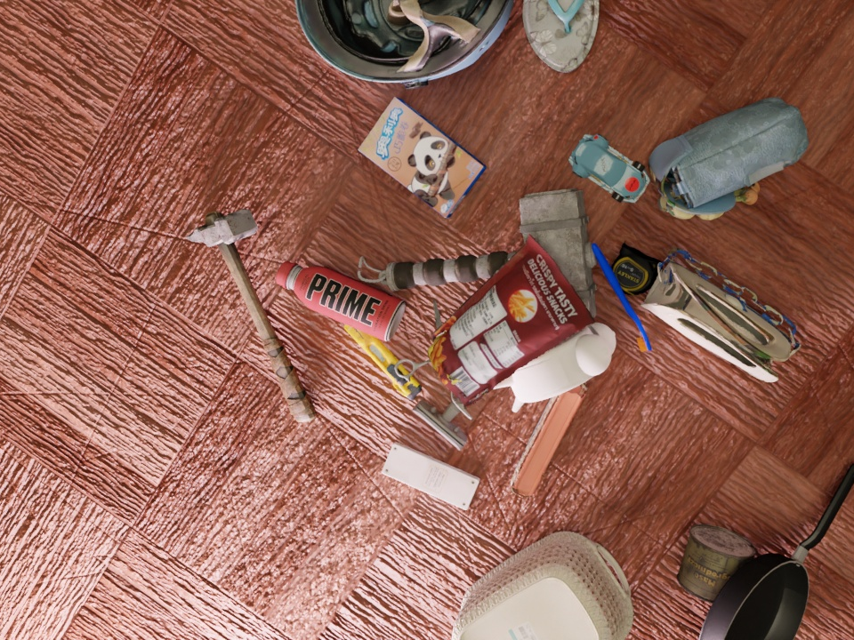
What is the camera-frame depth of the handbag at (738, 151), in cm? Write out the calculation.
Opposite edges: (659, 190), (806, 126)
Real size parallel to the image plane ≈ 19.8 cm
Size in pixels = √((806 − 659)² + (190 − 126)²) = 160 px
Focal length ≈ 820 px
Depth = focal length × real size ÷ size in pixels = 820 × 19.8 ÷ 160 = 101.5 cm
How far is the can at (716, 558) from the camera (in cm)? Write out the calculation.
Opposite edges: (728, 529), (697, 596)
Real size parallel to the image plane ≈ 10.1 cm
Size in pixels = √((728 − 697)² + (596 − 529)²) = 74 px
Depth = focal length × real size ÷ size in pixels = 820 × 10.1 ÷ 74 = 111.9 cm
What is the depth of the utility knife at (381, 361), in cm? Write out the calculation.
Opposite edges: (348, 325), (414, 399)
Real size parallel to the image plane ≈ 14.0 cm
Size in pixels = √((414 − 348)² + (399 − 325)²) = 99 px
Depth = focal length × real size ÷ size in pixels = 820 × 14.0 ÷ 99 = 116.0 cm
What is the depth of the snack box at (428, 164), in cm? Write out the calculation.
Opposite edges: (376, 122), (467, 193)
Real size parallel to the image plane ≈ 15.4 cm
Size in pixels = √((467 − 376)² + (193 − 122)²) = 115 px
Depth = focal length × real size ÷ size in pixels = 820 × 15.4 ÷ 115 = 109.8 cm
